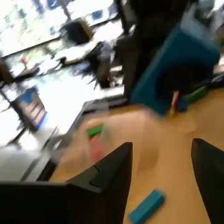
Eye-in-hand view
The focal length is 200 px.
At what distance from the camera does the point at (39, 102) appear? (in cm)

308 cm

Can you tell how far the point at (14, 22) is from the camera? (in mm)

3369 mm

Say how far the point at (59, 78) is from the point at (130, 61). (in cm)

368 cm

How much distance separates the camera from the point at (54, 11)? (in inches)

126 in

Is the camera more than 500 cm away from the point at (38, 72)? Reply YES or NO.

NO

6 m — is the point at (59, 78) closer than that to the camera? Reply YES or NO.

YES

